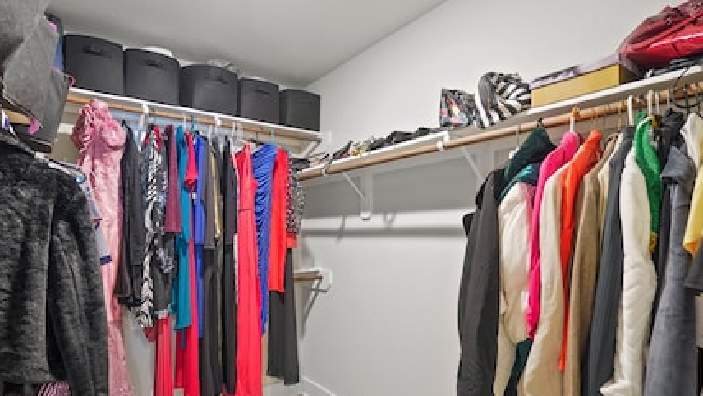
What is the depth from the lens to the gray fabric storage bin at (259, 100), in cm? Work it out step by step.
Edge pixels: (259, 78), (259, 121)
True size parallel to the image plane ≈ 26.6 cm
Apparent size = 121 − 78 = 43 px
Focal length ≈ 360 px
Depth = focal length × true size / apparent size = 360 × 26.6 / 43 = 222.7 cm
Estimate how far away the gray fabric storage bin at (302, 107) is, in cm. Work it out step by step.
Edge pixels: (300, 89), (300, 129)
True size parallel to the image plane ≈ 27.2 cm
Apparent size = 129 − 89 = 40 px
Depth = focal length × true size / apparent size = 360 × 27.2 / 40 = 244.8 cm
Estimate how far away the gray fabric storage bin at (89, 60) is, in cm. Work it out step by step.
Edge pixels: (64, 64), (124, 64)
True size parallel to the image plane ≈ 29.3 cm
Apparent size = 124 − 64 = 60 px
Depth = focal length × true size / apparent size = 360 × 29.3 / 60 = 175.8 cm
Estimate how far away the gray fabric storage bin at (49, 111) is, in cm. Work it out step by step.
Edge pixels: (69, 77), (24, 142)
True size parallel to the image plane ≈ 27.3 cm
Apparent size = √((69 − 24)² + (142 − 77)²) = 79 px
Depth = focal length × true size / apparent size = 360 × 27.3 / 79 = 124.4 cm
